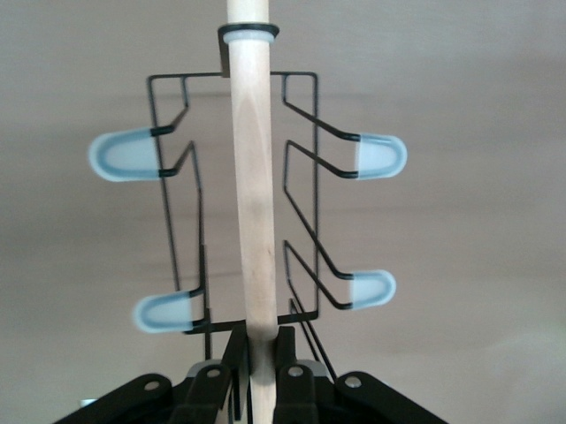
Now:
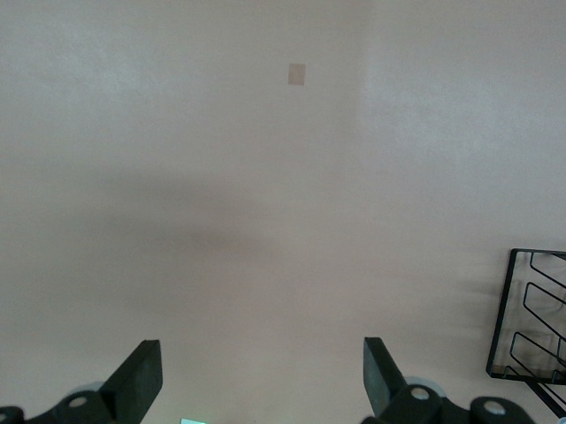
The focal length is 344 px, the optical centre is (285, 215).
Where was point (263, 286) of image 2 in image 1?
[122, 237]
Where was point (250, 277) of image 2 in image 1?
[102, 229]
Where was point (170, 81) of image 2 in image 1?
out of view
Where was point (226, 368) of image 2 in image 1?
[113, 337]
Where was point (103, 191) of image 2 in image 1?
out of view
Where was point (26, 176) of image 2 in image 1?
out of view
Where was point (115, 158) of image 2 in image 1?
out of view
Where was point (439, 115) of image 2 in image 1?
out of view
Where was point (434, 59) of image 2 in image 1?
out of view
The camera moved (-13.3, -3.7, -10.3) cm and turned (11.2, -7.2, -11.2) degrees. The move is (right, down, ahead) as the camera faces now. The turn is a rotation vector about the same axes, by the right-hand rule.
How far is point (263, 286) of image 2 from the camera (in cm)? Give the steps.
Match in image 1: (122, 237)
Lens distortion: small
Without the rotation = (122, 237) rotated by (-11.2, 7.2, 11.2) degrees = (162, 275)
Shift in x = 162 - 263 = -101 px
Pixels from centre = 162 - 285 = -123 px
Depth = (focal length * move right - pixels from centre * move ahead) / shift = (344 * (-13.3) - (-123) * (-10.3)) / (-101) = (-4575.2 - 1266.9) / (-101) = -5842.1 / (-101) = 57.8 cm
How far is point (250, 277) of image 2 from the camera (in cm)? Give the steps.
Match in image 1: (102, 229)
Lens distortion: small
Without the rotation = (102, 229) rotated by (-11.2, 7.2, 11.2) degrees = (146, 264)
Shift in x = 146 - 250 = -104 px
Pixels from centre = 146 - 285 = -139 px
Depth = (focal length * move right - pixels from centre * move ahead) / shift = (344 * (-13.3) - (-139) * (-10.3)) / (-104) = (-4575.2 - 1431.7) / (-104) = -6006.9 / (-104) = 57.8 cm
